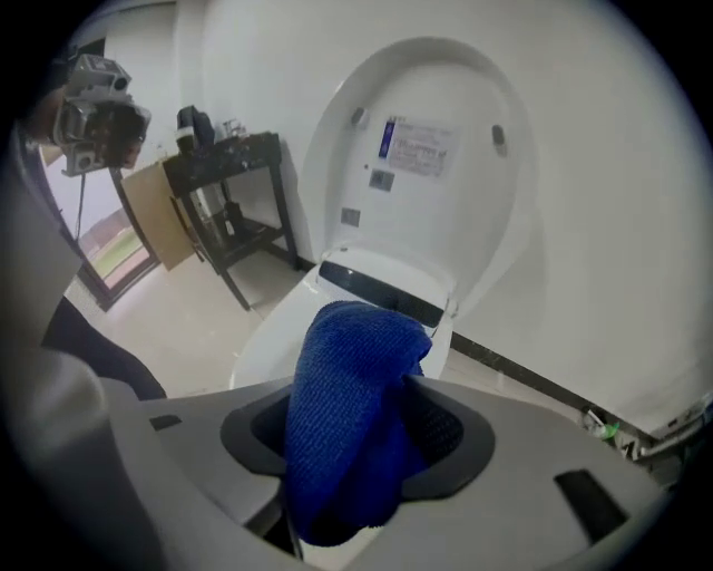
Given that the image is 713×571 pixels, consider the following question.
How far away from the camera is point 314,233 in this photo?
1.614 ft

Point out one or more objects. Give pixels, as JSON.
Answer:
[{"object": "cloth", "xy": [351, 418]}, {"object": "seat", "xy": [269, 336]}]

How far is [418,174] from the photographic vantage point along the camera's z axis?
1.018 ft

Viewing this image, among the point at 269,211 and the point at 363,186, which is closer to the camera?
the point at 363,186

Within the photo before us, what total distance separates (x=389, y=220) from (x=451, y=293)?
24.0 centimetres

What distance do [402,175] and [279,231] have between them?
88.5cm

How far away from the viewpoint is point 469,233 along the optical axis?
0.32 metres

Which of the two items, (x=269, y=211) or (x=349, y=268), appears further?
(x=269, y=211)

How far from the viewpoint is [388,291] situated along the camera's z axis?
1.329ft

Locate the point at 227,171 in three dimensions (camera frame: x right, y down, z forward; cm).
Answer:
(-56.6, -49.5, 54.1)

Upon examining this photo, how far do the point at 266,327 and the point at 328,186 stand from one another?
395 mm

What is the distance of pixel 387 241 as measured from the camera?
1.409 ft

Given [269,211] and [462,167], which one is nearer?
[462,167]

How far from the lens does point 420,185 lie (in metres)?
0.32

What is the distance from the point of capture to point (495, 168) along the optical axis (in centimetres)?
22.8

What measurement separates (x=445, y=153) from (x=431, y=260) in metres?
0.24

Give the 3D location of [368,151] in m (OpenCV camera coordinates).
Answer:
(0.024, -0.306, 0.325)

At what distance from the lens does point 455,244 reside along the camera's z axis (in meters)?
0.35
